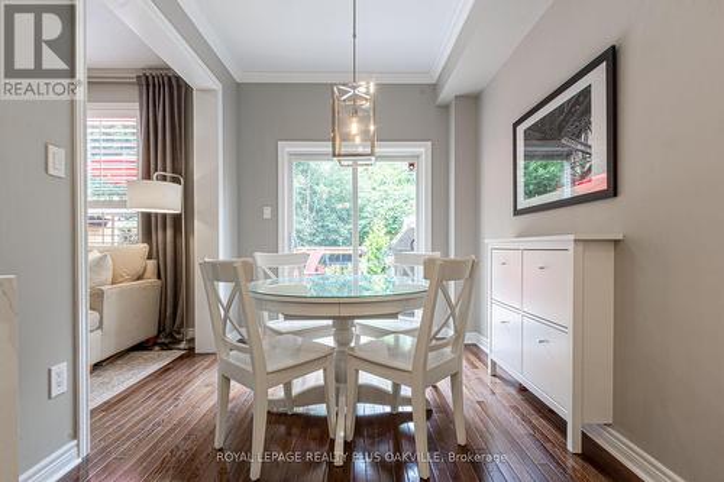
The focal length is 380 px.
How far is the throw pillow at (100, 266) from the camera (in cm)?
296.9
